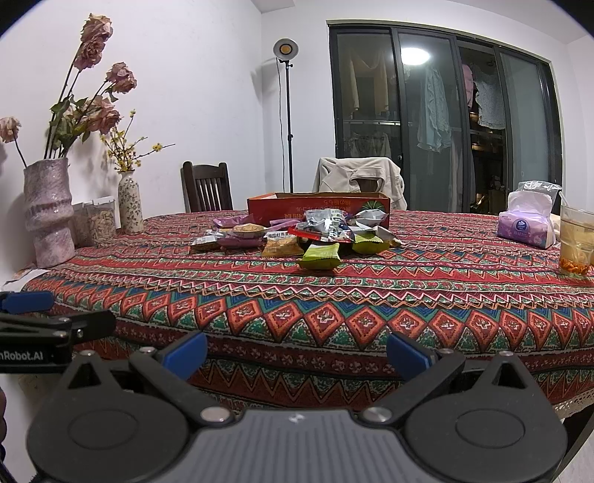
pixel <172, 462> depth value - 3.7 cm
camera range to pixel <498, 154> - 276.3 cm
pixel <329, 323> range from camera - 22.2 cm
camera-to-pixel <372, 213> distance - 52.3 cm
